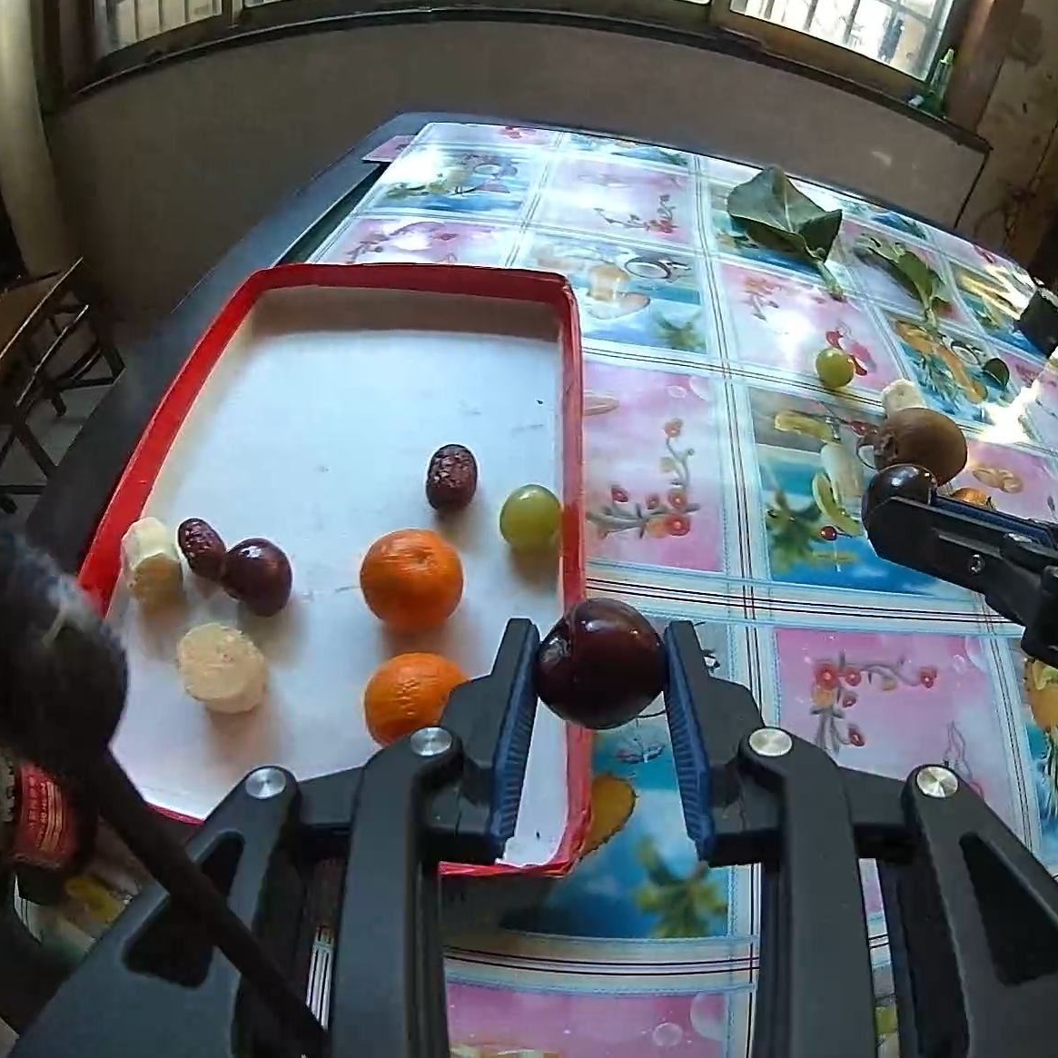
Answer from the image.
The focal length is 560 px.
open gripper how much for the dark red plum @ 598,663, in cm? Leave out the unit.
3
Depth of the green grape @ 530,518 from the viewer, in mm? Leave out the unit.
213
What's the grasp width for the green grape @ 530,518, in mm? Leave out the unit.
24
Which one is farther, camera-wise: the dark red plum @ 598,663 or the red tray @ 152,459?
red tray
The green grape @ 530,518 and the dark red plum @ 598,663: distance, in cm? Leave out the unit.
11
